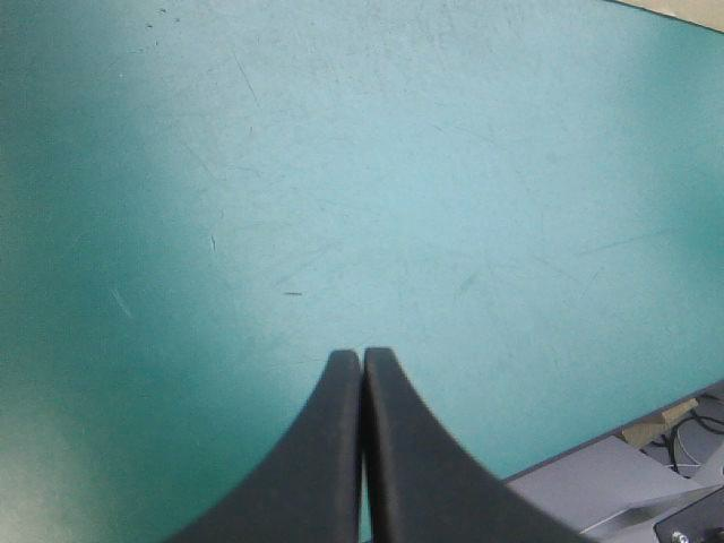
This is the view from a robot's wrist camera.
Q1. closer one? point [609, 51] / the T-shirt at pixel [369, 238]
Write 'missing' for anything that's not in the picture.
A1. missing

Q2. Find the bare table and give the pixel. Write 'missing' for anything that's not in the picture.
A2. [341, 170]

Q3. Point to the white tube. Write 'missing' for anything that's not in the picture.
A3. missing

